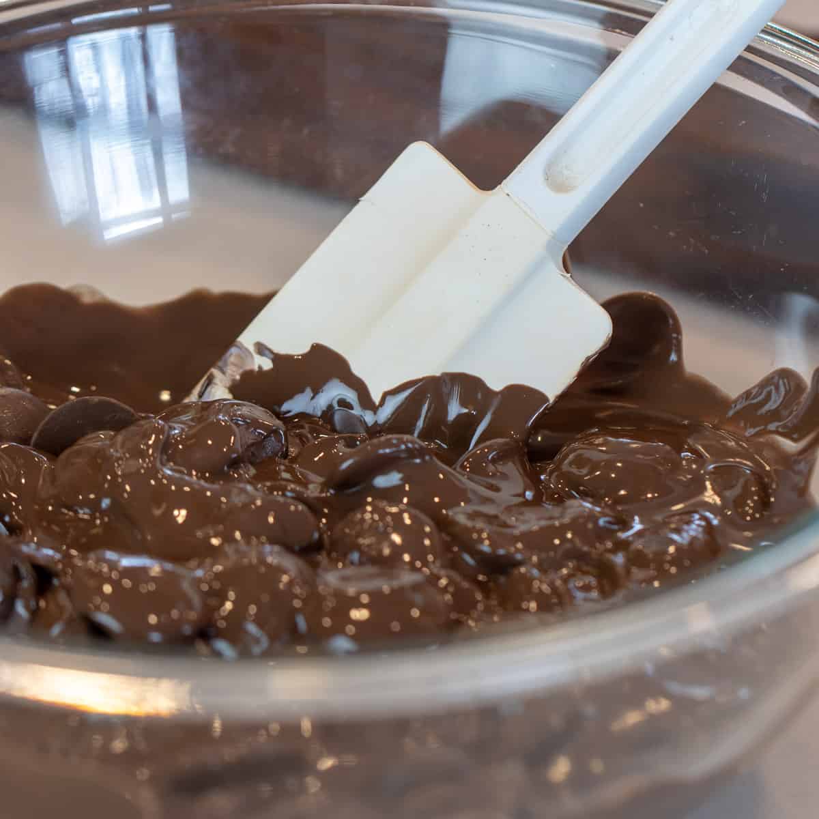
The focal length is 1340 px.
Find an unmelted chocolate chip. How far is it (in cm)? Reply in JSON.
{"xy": [626, 467], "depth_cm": 24.3}
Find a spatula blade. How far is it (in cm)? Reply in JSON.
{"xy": [439, 287], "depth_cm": 26.9}
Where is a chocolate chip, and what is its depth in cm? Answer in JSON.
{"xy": [377, 605], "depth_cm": 19.3}
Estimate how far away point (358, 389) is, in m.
0.271
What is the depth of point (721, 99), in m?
0.285
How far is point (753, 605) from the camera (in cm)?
17.8
